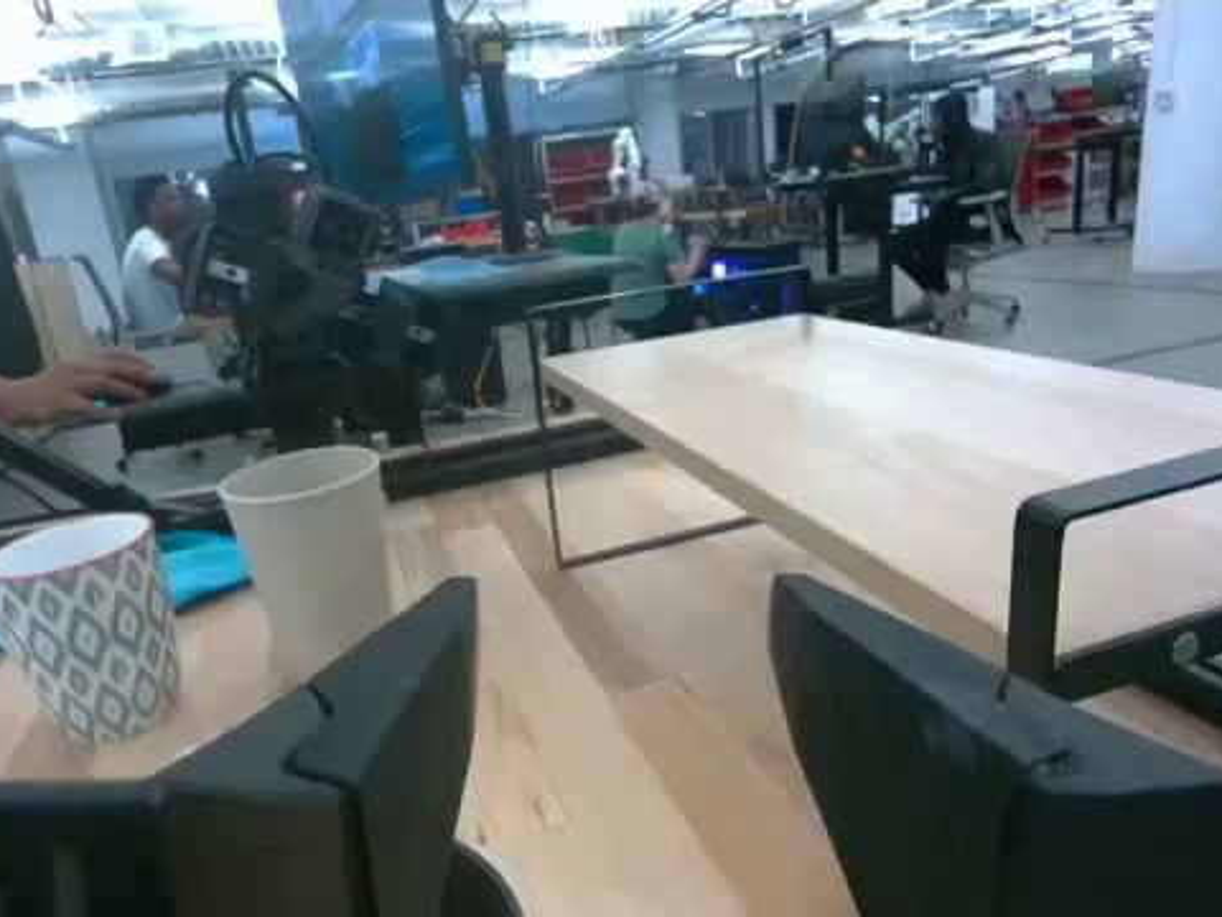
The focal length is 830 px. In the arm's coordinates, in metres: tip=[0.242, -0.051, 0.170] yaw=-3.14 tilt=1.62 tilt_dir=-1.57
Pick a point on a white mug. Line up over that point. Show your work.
White mug: at (70, 587)
Where the gripper would land: below the image
Offset right in the image ≈ -0.257 m
Offset up in the image ≈ 0.271 m
Image right, in the arm's axes = (cos(yaw), sin(yaw)) = (cos(-3.14), sin(-3.14)) = (-1.000, -0.002)
Image up, in the arm's axes = (-sin(yaw), cos(yaw)) = (0.002, -1.000)
Move = offset right × image right + offset up × image up = -0.257 × (-1.000, -0.002) + 0.271 × (0.002, -1.000) = (0.258, -0.270) m
Target = tip + move = (0.242, -0.051) + (0.258, -0.270) = (0.500, -0.321) m
Distance to move = √(0.258² + (-0.270)²) = 0.373 m
Lined up to begin with (within 0.02 m)? 0.373 ≥ 0.02, so no
